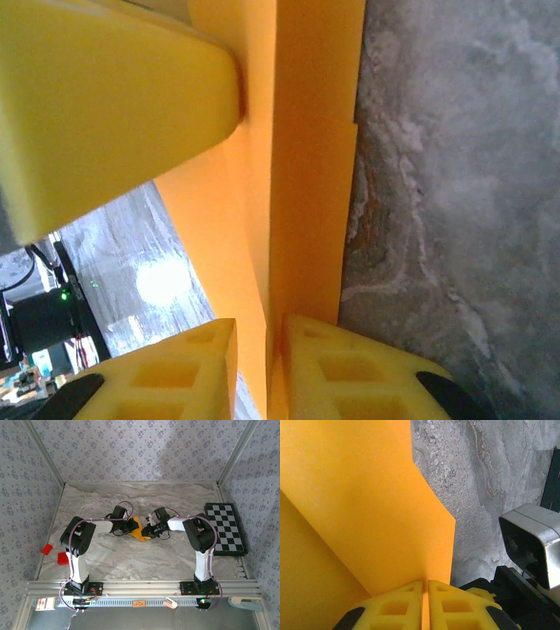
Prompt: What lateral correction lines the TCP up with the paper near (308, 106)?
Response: Right by 0.3 inches.

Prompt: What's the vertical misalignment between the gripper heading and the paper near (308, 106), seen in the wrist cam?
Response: Up by 2.2 inches.

